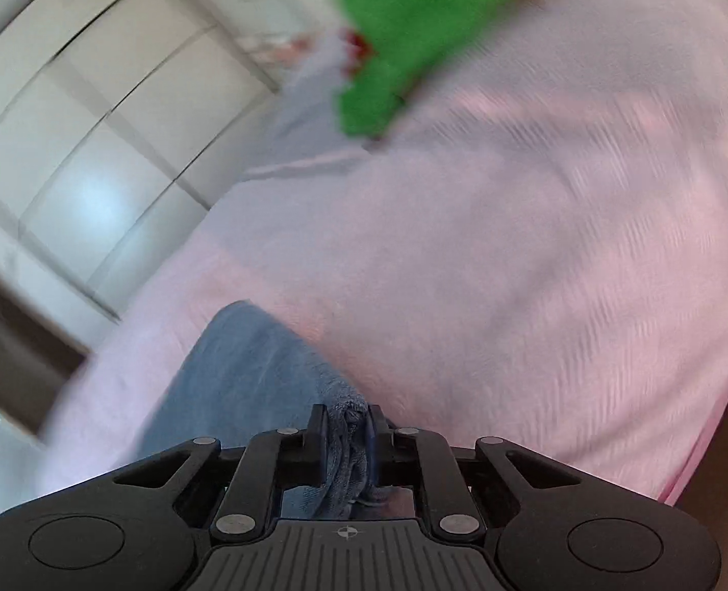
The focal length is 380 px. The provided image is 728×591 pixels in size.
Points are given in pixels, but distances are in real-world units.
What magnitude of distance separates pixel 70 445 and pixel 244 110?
2.011 meters

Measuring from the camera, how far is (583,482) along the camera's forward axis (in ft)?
0.209

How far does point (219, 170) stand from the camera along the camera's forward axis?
81.74 inches

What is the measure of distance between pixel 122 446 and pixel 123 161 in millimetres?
1889

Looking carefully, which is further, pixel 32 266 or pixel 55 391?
pixel 55 391

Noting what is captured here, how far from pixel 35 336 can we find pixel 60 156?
1845mm

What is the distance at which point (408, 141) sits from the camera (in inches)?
18.70

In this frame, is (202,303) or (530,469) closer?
(530,469)

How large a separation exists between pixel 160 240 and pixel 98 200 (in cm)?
47.4

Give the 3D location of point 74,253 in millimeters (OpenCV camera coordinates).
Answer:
(-1691, -282, 1746)

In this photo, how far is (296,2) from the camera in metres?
1.442

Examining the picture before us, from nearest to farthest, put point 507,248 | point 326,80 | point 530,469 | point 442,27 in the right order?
1. point 530,469
2. point 507,248
3. point 442,27
4. point 326,80

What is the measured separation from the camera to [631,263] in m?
0.169

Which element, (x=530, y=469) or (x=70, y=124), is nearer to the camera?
(x=530, y=469)

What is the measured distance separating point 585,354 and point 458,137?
283mm

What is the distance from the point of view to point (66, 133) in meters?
1.536

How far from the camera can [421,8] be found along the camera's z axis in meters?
0.380

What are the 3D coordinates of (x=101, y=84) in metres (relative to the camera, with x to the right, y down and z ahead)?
(-1.496, -1.276, 1.564)

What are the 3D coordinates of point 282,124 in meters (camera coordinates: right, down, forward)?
(-0.282, -0.612, 1.233)

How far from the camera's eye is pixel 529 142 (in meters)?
0.293

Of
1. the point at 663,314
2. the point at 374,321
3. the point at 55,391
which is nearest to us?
the point at 663,314

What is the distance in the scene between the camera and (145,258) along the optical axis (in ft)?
6.523
